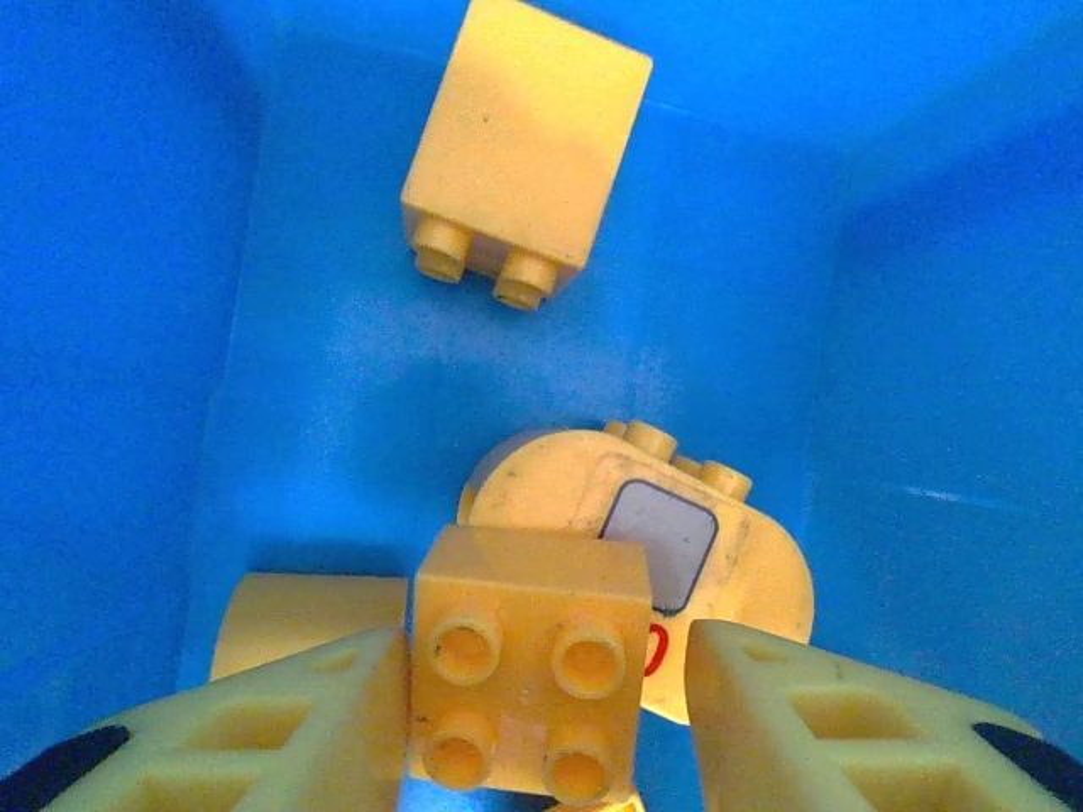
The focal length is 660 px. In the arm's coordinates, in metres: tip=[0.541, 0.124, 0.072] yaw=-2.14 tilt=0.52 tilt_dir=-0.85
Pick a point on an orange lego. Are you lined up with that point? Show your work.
Orange lego: pixel (532, 621)
Where the gripper would land: (551, 656)
Error right in the picture ≈ -0.004 m
Error up in the picture ≈ 0.007 m
Picture right, in the arm's axes = (cos(yaw), sin(yaw)) = (cos(-2.14), sin(-2.14)) = (-0.539, -0.842)
Picture up, in the arm's axes = (-sin(yaw), cos(yaw)) = (0.842, -0.539)
Move = error right × picture right + error up × picture up = -0.004 × (-0.539, -0.842) + 0.007 × (0.842, -0.539) = (0.008, 0.000) m
New position = tip + move = (0.541, 0.124) + (0.008, 0.000) = (0.549, 0.124) m
Length of the move = √(0.008² + 0.000²) = 0.008 m
Lined up (within 0.02 m)? 0.008 < 0.02, so yes
